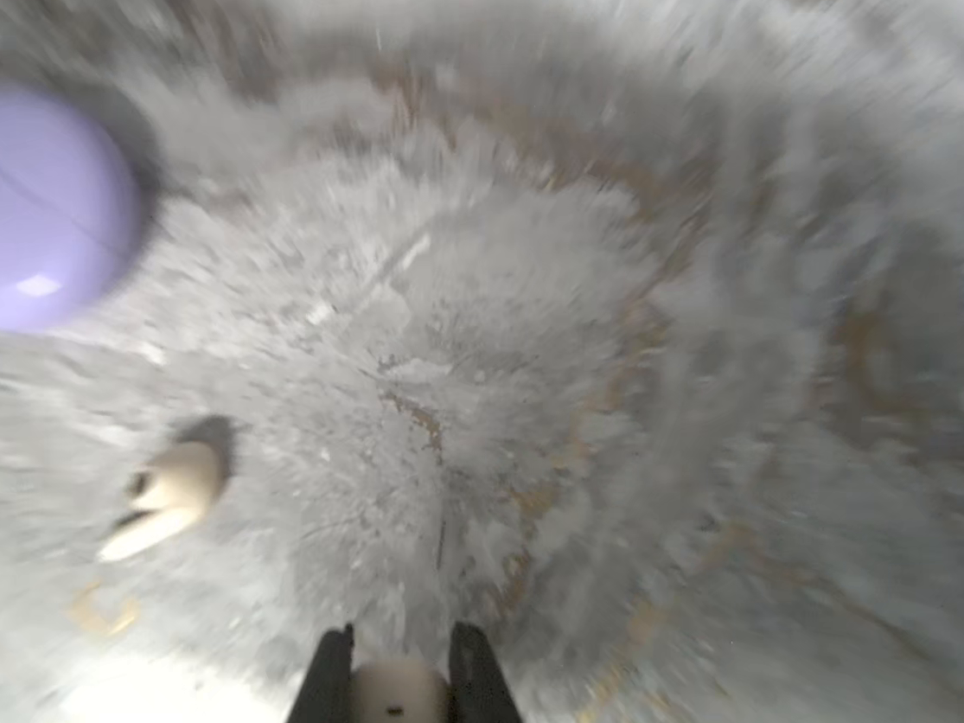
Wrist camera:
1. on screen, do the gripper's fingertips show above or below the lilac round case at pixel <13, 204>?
Below
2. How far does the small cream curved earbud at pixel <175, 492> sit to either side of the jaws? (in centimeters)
4.5 centimeters to the left
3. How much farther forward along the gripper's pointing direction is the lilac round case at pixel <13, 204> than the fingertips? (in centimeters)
5.8 centimeters
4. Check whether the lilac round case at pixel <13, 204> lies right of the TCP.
No
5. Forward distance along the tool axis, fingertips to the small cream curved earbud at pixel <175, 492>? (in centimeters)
3.1 centimeters
